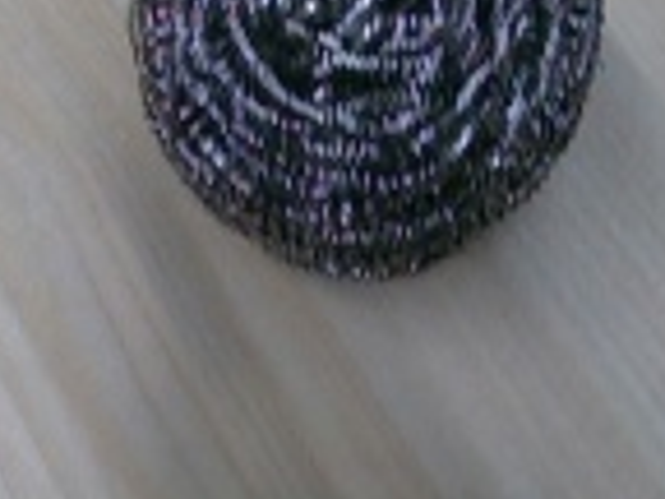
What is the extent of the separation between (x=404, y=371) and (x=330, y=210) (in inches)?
1.48

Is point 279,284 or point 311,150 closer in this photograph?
point 311,150

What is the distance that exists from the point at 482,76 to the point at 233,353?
5.7 centimetres

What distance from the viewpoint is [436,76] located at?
12.1 centimetres

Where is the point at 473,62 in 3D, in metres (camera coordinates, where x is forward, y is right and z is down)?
(0.122, 0.017, -0.022)

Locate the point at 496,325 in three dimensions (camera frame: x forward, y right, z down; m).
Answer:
(0.153, 0.024, 0.012)

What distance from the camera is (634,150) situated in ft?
0.525

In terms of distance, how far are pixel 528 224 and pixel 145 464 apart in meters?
0.069

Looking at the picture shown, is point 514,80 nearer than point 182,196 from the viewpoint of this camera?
Yes

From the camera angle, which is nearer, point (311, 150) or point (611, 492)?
point (311, 150)

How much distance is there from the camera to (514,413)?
15.0cm

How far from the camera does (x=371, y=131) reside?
120mm

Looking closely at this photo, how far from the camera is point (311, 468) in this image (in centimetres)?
14.8

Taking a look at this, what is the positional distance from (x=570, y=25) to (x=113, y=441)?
3.39 inches

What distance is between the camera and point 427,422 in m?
0.150

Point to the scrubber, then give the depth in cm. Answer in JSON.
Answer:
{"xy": [362, 43], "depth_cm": 12.2}

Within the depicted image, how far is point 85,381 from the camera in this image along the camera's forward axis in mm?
149

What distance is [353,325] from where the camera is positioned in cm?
15.3
